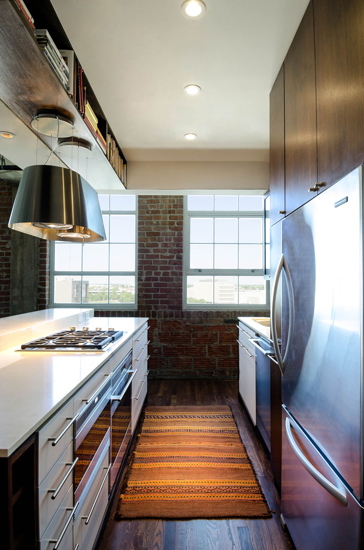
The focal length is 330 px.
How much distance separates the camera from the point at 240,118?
287 cm

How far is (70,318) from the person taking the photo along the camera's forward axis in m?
3.02

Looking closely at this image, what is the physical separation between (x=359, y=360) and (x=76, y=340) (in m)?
1.71

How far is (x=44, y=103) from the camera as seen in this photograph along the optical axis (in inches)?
72.9

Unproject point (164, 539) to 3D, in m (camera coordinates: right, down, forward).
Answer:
(-0.09, 1.40, 1.75)

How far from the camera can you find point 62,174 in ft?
6.50

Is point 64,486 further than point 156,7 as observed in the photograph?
No

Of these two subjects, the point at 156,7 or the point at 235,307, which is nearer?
the point at 156,7

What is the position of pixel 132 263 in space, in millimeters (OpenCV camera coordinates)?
(-717, -169, 4848)

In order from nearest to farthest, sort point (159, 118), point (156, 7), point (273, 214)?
point (156, 7), point (273, 214), point (159, 118)

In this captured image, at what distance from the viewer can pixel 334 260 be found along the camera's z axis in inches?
46.7

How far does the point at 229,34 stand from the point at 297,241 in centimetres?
125

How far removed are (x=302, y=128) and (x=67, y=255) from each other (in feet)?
13.1

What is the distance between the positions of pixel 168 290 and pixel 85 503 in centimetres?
340

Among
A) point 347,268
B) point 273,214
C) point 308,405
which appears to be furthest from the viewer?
point 273,214

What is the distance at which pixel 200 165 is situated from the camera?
145 inches

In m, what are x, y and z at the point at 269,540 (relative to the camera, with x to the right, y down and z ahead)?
(0.45, 1.38, 1.72)

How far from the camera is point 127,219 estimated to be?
4871 millimetres

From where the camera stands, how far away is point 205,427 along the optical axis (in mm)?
3094

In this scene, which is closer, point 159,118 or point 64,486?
point 64,486

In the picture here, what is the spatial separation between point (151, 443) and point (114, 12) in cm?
296

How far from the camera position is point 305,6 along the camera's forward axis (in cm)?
165

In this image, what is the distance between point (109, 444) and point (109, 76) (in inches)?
91.7
